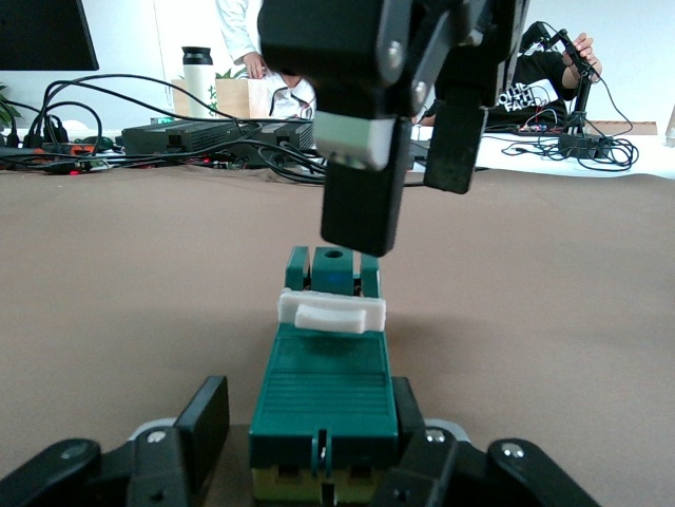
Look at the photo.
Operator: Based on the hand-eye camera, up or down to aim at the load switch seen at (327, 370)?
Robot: up
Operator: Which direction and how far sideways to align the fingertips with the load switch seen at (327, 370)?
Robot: right: 0.6 cm
